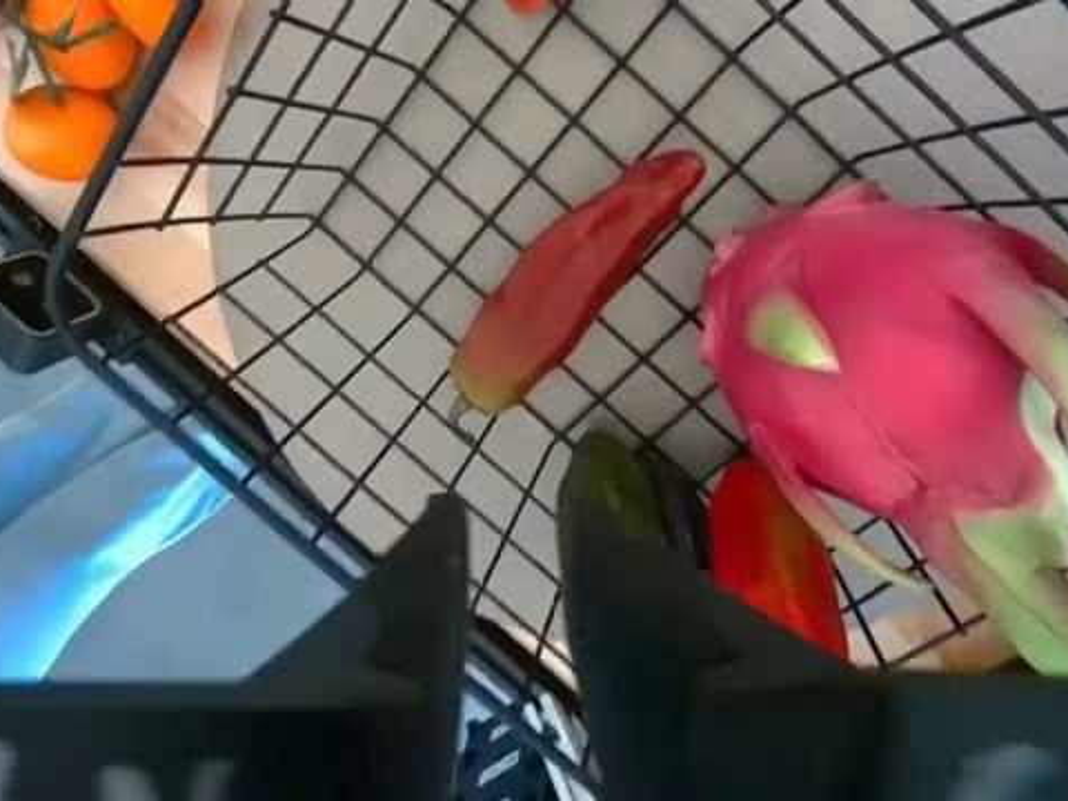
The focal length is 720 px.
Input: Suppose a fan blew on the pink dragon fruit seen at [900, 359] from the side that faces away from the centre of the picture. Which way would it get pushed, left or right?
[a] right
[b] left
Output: b
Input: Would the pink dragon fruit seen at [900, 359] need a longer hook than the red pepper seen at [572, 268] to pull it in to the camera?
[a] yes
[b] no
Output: b
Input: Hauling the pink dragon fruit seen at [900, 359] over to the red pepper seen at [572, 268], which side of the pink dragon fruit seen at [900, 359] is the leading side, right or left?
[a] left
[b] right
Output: a
